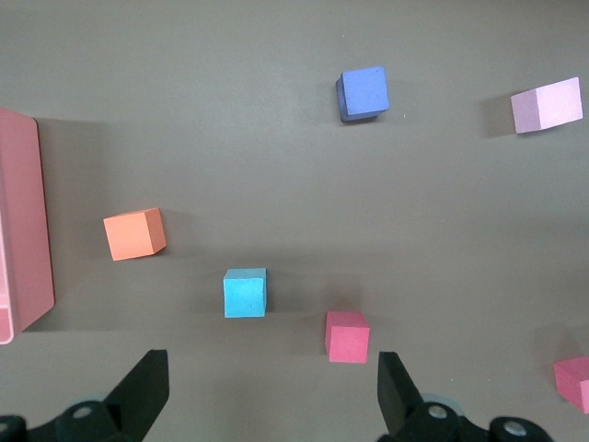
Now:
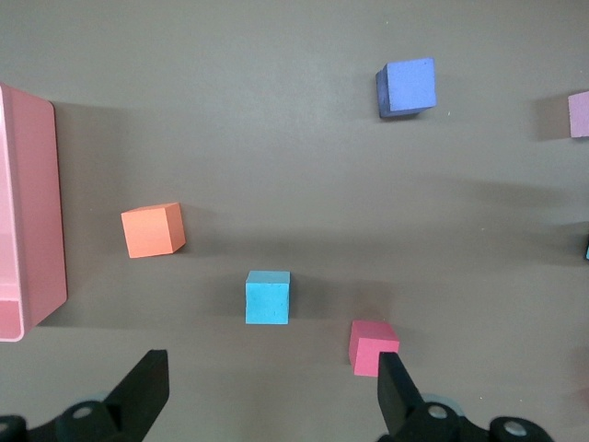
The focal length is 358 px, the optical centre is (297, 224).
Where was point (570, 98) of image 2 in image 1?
[512, 98]
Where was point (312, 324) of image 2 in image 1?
[289, 317]
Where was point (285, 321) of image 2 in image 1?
[262, 314]
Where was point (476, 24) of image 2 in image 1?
[423, 34]
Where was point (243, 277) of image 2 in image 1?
[221, 275]
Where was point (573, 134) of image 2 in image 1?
[518, 131]
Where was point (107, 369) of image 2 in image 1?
[95, 370]
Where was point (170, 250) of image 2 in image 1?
[152, 253]
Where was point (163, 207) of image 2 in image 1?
[143, 212]
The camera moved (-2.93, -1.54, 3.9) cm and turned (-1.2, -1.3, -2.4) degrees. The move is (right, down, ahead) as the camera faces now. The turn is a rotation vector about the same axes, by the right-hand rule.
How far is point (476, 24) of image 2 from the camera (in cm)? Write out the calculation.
In image 1: (423, 34)
Lens distortion: small
With the camera's turn undone = (423, 34) rotated by (1.2, 1.3, 2.4) degrees = (442, 28)
Shift in x = 442 - 476 = -34 px
Pixels from centre = 442 - 297 = 145 px
Depth = (focal length * move right - pixels from centre * move ahead) / shift = (358 * (-2.93) - 145 * 3.9) / (-34) = (-1048.94 - 565.5) / (-34) = -1614.44 / (-34) = 47.5 cm
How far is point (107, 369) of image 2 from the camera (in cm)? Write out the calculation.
In image 1: (95, 370)
Lens distortion: small
With the camera's turn undone = (95, 370) rotated by (1.2, 1.3, 2.4) degrees = (101, 351)
Shift in y = 351 - 369 = -18 px
Pixels from centre = 351 - 224 = 127 px
Depth = (focal length * move down - pixels from centre * move ahead) / shift = (358 * (-1.54) - 127 * 3.9) / (-18) = (-551.32 - 495.3) / (-18) = -1046.62 / (-18) = 58.1 cm
